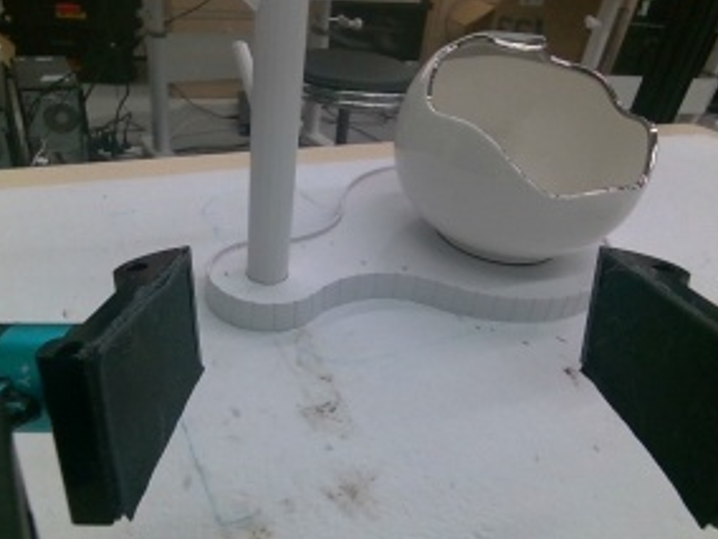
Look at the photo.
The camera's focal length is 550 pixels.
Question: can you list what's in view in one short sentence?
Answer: there's a white bowl with a wavy silver rim and a white post on a curvy white base, two dark gripper fingers, a white tabletop, and a round stool, a computer tower, cables and a cardboard box in the background.

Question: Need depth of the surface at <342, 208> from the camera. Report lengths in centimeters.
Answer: Around 33.8 cm.

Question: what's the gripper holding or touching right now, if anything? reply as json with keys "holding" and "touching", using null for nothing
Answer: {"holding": null, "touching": null}

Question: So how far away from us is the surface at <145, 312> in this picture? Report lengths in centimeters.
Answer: 7.9 cm from the camera.

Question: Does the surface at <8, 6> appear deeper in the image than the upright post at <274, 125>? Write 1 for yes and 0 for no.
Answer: 1

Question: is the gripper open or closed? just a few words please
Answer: it's wide open

